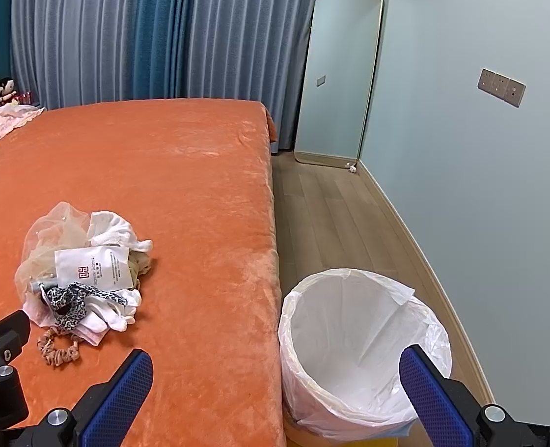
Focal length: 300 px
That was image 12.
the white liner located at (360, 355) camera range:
53.6 cm
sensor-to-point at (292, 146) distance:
225.4 cm
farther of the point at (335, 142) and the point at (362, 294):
The point at (335, 142)
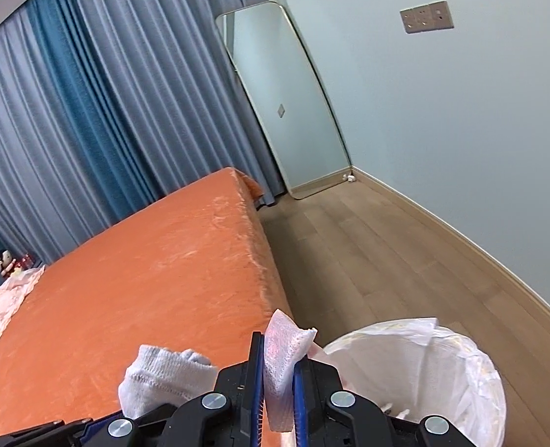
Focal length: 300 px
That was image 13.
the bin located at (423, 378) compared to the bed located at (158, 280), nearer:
The bin
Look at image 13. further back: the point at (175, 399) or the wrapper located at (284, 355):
The point at (175, 399)
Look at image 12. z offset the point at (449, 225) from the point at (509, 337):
43.1 cm
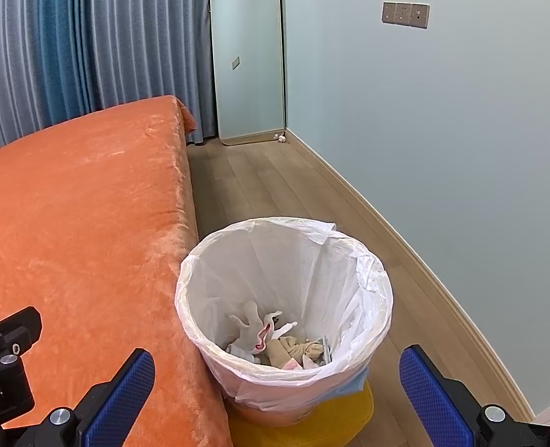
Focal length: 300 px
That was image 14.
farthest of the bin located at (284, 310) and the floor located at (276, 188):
The floor
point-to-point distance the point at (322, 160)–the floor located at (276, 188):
34.4 cm
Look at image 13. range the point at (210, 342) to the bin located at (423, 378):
36.4 cm
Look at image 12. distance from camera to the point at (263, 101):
203.8 cm
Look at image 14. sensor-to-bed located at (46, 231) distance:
49.3 cm
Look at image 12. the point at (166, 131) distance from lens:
105.7 cm
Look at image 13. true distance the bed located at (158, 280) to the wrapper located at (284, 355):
77.5 cm
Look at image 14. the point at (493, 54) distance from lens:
58.7 cm
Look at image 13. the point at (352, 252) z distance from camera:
140.8 cm
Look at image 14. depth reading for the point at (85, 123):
119.5 cm
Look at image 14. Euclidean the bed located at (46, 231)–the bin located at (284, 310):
50.5 cm
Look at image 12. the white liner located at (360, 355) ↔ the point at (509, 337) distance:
65.1 cm
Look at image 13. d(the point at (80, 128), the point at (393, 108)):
194.4 cm
